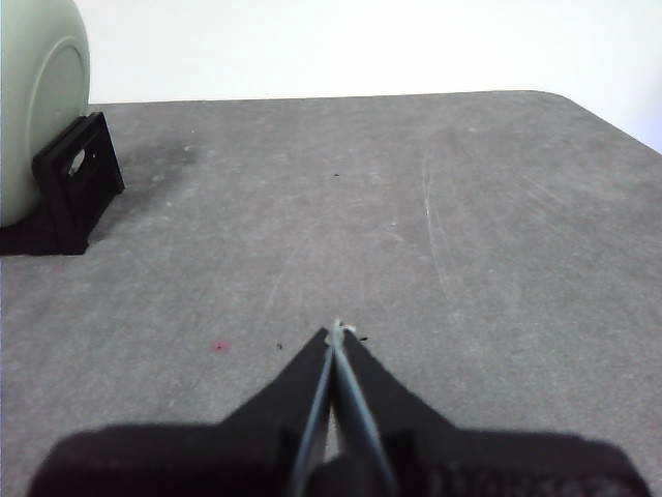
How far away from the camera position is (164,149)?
0.556 meters

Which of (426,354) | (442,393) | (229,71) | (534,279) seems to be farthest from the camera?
(229,71)

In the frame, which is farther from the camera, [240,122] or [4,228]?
[240,122]

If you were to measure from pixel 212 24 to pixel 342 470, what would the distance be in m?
0.695

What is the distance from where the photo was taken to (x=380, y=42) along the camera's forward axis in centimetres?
68.8

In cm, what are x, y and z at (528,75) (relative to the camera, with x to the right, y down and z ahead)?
(29.3, -26.7, 72.8)

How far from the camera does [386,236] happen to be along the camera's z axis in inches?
15.48

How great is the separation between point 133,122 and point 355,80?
0.326 meters

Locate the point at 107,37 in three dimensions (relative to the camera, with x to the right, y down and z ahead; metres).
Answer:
(-0.326, -0.294, 0.657)

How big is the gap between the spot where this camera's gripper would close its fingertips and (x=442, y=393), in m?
0.149

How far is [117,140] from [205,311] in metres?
0.364

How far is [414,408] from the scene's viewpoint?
0.282 feet

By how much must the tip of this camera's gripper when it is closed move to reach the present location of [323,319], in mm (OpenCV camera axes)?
(-11, 22, 175)

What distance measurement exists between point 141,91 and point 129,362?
549 mm

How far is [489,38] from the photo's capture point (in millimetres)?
694

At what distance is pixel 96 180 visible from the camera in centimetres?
42.1

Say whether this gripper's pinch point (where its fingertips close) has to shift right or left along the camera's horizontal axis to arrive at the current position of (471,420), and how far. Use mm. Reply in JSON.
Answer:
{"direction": "right", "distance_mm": 69}

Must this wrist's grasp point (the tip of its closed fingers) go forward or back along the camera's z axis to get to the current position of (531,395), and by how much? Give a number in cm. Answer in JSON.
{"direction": "forward", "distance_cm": 12.5}

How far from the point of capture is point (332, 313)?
12.36 inches

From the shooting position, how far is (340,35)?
678 mm

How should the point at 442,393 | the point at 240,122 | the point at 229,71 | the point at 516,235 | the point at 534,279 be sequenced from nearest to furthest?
the point at 442,393, the point at 534,279, the point at 516,235, the point at 240,122, the point at 229,71

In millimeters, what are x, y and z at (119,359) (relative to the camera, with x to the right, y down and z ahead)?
(-131, 67, 280)

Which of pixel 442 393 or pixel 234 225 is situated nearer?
pixel 442 393

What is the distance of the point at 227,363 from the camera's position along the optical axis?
278mm

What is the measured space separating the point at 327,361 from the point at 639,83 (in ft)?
2.782

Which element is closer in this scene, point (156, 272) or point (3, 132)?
point (3, 132)

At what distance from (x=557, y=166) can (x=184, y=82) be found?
1.738 feet
